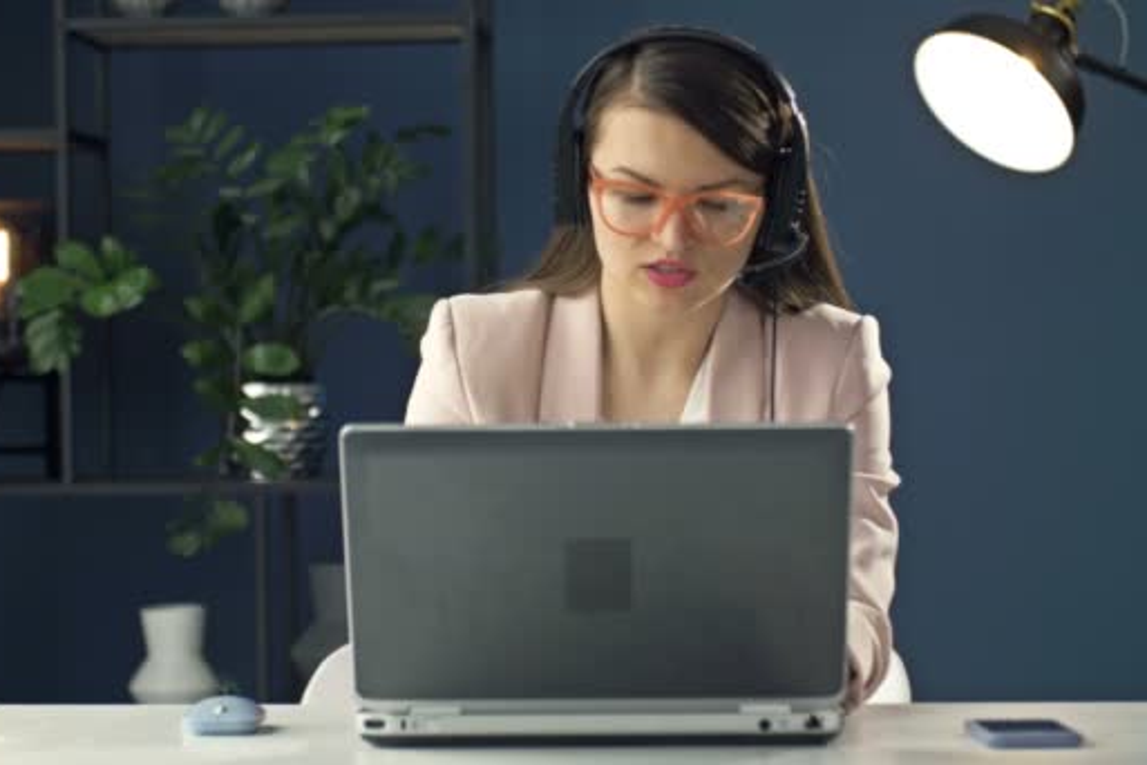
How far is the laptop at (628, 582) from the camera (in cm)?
148.1
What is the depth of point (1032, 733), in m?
1.60
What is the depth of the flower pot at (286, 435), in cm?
336.3
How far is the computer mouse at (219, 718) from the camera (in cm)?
167.5
